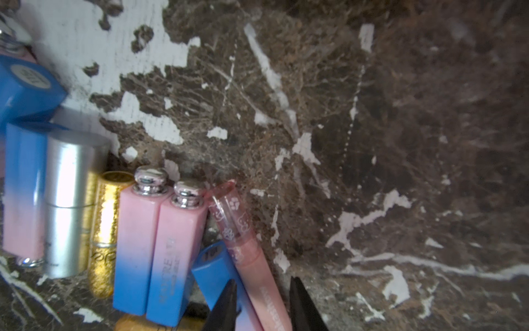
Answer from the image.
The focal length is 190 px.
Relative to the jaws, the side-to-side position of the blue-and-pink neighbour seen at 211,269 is 1.1 inches left.
